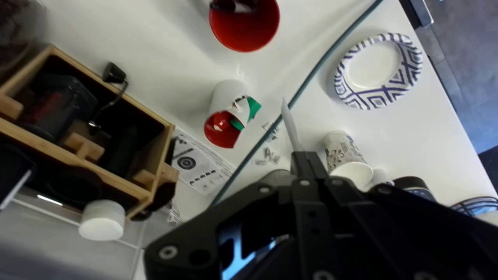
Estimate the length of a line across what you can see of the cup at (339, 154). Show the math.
Real span ≈ 13.3 cm
Edge pixels: (326, 134), (361, 187)
Span in pixels = √((361 - 326)² + (187 - 134)²) = 64 px
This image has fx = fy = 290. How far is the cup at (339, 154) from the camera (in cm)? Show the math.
Distance from the camera = focal length · real span / span in pixels = 290 · 13.3 / 64 = 60.3 cm
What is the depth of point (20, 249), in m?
0.45
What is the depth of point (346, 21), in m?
0.47
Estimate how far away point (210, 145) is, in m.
0.65
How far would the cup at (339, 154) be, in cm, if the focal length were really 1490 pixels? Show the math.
Distance from the camera = focal length · real span / span in pixels = 1490 · 13.3 / 64 = 309.6 cm
